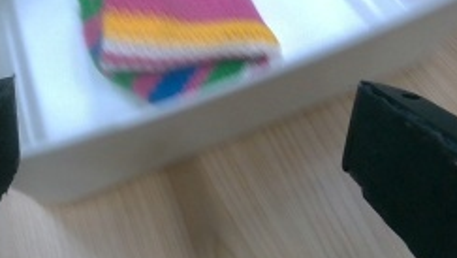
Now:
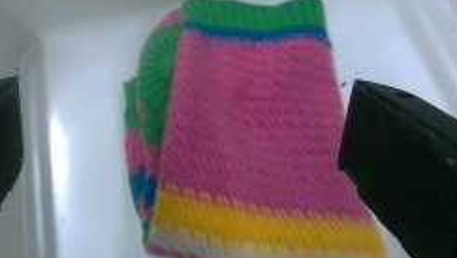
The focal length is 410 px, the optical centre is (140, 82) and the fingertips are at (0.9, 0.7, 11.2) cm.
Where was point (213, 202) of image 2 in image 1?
[144, 16]
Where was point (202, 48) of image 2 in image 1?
out of view
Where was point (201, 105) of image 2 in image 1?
out of view
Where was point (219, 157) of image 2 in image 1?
out of view
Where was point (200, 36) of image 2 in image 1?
out of view
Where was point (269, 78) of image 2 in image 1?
out of view
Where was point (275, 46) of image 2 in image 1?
out of view
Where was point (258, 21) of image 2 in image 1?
out of view
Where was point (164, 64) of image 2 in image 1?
out of view
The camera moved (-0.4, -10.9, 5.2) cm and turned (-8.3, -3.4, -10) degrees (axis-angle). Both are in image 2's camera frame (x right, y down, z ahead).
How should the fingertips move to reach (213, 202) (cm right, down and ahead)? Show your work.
In image 1: (144, 16)
Lens distortion: small
Corrected for the turn = (144, 16) rotated by (8.3, 3.4, 10) degrees = (186, -43)
Parallax in y = -43 − 202 = -245 px
Pixels from centre = -43 − 82 = -125 px
Depth = (focal length × move down − pixels from centre × move ahead) / parallax = (410 × (-10.9) − (-125) × 5.2) / (-245) = (-4469 − (-650)) / (-245) = -3819 / (-245) = 15.6 cm
Right of the camera = (x − centre x) × depth / focal length = (213 − 140) × 15.6 / 410 = 2.8 cm
Down from the camera = (y − centre y) × depth / focal length = (202 − 82) × 15.6 / 410 = 4.6 cm
From the fingertips = (right, down, depth) − fingertips = (2.8, 4.6, 15.6) − (0.9, 0.7, 11.2) = (1.9, 3.9, 4.4) cm
Between the fingers? no
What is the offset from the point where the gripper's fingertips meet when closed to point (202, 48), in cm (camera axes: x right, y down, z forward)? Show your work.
In image 1: out of view, so can't triangulate
Depth by eye ≈ 19.1 cm
Right of the camera = (x − centre x) × depth / focal length = (202 − 140) × 19.1 / 410 = 2.9 cm
Down from the camera = (y − centre y) × depth / focal length = (48 − 82) × 19.1 / 410 = -1.6 cm
From the fingertips = (right, down, depth) − fingertips = (2.9, -1.6, 19.1) − (0.9, 0.7, 11.2) = (2.0, -2.3, 7.9) cm
Between the fingers? no
